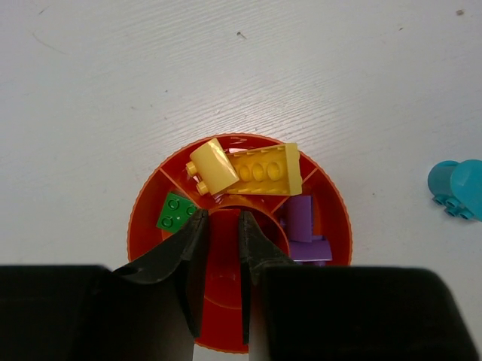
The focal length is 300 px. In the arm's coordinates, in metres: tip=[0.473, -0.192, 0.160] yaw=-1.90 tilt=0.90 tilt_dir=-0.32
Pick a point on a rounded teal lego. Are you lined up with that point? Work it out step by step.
Rounded teal lego: pixel (454, 180)
Spot straight below the gripper: (225, 215)
Gap right in the image: about 0.191 m
Gap up in the image: about 0.021 m
Image right, in the arm's axes = (cos(yaw), sin(yaw)) = (cos(-1.90), sin(-1.90)) = (-0.323, -0.946)
Image up, in the arm's axes = (-sin(yaw), cos(yaw)) = (0.946, -0.323)
Move = gap right * image right + gap up * image up = 0.191 * (-0.323, -0.946) + 0.021 * (0.946, -0.323) = (-0.042, -0.187) m
Target = tip + move = (0.473, -0.192) + (-0.042, -0.187) = (0.431, -0.379) m
Distance to move = sqrt((-0.042)^2 + (-0.187)^2) = 0.192 m
Lined up (within 0.02 m)? 0.192 >= 0.02, so no
